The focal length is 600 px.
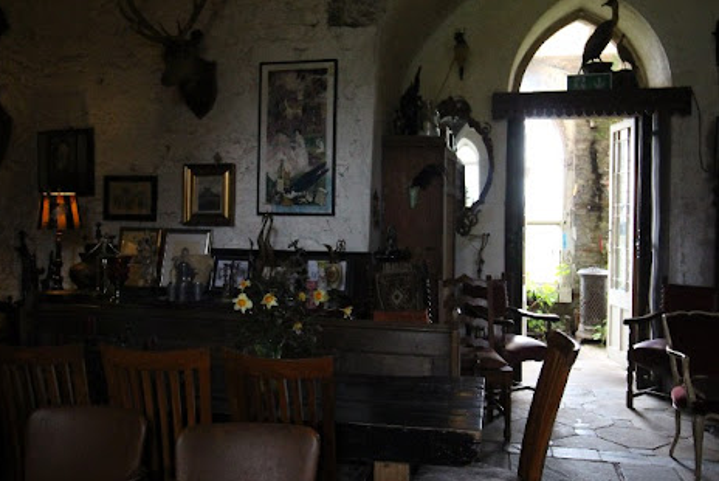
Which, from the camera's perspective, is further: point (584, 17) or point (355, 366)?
point (584, 17)

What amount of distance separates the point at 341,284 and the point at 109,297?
1798mm

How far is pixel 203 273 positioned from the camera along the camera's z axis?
4793 mm

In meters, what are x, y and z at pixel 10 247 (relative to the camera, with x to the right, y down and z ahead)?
(-3.12, 0.06, 5.35)

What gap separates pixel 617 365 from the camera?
6.97 meters

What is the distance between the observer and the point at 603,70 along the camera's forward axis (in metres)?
6.15

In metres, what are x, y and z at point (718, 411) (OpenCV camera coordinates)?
(2.25, 1.07, 3.77)

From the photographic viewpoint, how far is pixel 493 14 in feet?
20.6

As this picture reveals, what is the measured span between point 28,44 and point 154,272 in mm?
2402

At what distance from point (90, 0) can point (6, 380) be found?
4.19 m

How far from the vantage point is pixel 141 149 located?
5235 millimetres

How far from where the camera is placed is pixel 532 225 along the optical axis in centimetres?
1004

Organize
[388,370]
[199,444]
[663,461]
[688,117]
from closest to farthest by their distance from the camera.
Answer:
1. [199,444]
2. [388,370]
3. [663,461]
4. [688,117]

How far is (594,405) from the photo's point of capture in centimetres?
536

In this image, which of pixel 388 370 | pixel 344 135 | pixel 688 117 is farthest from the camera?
pixel 688 117

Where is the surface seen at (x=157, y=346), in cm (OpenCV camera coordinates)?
(-102, 54, 304)

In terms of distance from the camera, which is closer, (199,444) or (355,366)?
(199,444)

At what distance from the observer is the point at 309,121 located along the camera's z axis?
4870 millimetres

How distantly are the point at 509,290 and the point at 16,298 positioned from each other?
470 cm

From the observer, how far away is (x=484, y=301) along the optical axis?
5.74m

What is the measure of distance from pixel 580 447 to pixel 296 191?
2.87 metres

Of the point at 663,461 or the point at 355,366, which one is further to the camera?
the point at 663,461

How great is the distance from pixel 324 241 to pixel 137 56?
2376mm
